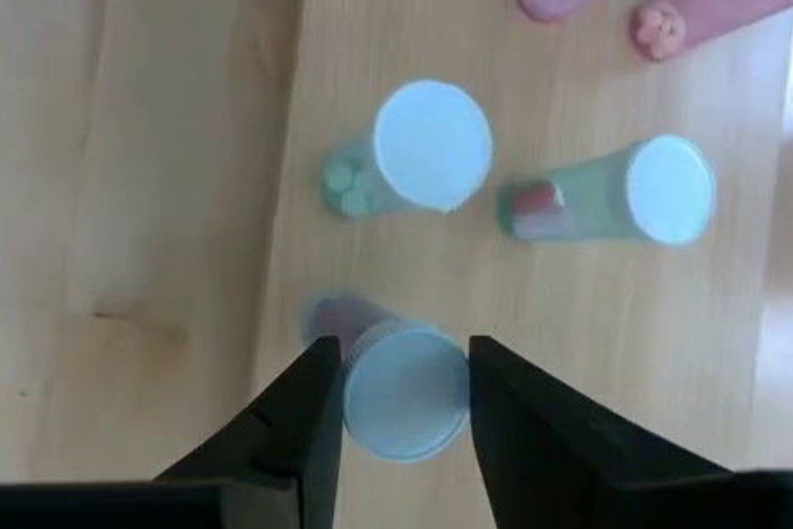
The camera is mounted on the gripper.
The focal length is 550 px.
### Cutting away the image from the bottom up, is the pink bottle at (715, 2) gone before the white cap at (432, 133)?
no

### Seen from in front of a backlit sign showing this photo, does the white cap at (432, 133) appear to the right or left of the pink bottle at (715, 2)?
left

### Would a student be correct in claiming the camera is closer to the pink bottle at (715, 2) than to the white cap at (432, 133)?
no

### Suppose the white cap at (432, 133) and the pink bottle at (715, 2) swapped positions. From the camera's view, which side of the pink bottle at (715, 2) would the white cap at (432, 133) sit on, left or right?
right

